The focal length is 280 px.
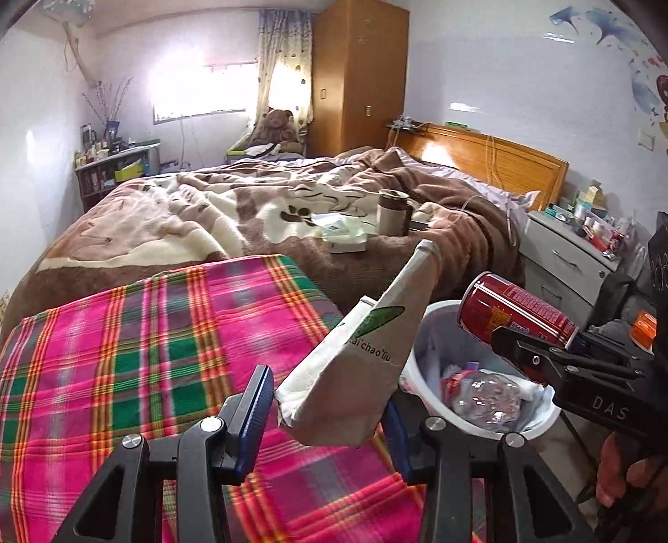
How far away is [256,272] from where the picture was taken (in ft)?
1.407

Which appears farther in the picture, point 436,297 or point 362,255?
point 436,297

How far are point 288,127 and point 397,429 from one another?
2672mm

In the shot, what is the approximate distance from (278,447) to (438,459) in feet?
0.602

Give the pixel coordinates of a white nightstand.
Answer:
[571, 253]

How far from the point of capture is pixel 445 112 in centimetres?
160.5

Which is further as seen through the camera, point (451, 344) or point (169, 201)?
point (169, 201)

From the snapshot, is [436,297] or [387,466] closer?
[387,466]

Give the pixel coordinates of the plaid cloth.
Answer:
(124, 367)

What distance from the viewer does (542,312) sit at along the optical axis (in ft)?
0.472

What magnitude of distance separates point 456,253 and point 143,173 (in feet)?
7.376

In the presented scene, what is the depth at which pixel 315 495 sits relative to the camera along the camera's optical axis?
6.33 inches

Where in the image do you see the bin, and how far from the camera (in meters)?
(435, 314), 0.379 meters

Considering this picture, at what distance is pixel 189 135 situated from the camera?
2089 mm

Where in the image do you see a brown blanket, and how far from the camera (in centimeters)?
[237, 208], 81.9 centimeters

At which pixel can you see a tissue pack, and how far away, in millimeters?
(343, 240), 645 millimeters

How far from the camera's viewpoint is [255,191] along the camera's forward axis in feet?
2.848

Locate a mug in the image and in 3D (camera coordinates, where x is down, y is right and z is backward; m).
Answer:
[390,211], at (-0.170, 0.158, -0.752)

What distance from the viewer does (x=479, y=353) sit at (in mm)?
398

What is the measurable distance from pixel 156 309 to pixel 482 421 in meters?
0.437

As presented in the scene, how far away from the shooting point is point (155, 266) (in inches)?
20.68

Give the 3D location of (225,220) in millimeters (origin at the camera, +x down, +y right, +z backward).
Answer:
(-145, -293, -712)

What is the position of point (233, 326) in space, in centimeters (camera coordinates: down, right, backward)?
(6.5, -12.2, -31.6)
